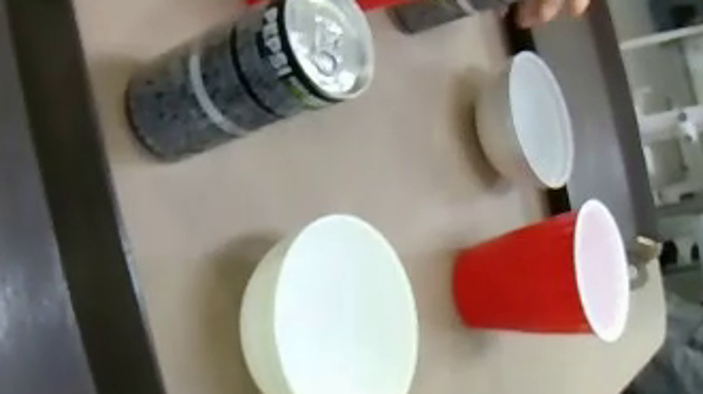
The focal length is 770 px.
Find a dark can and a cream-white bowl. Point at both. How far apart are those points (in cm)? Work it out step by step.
Dark can: at (297, 54), depth ≈ 28.0 cm
Cream-white bowl: at (331, 309), depth ≈ 39.2 cm
Offset across the image ≈ 9.8 cm
Depth offset = 39.2 - 28.0 = 11.2 cm
Straight-line distance = √(offset across the image² + depth offset²) = √(9.8² + 11.2²) = 14.9 cm
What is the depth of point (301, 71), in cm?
28.3
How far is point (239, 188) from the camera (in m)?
0.406
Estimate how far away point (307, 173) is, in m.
0.449
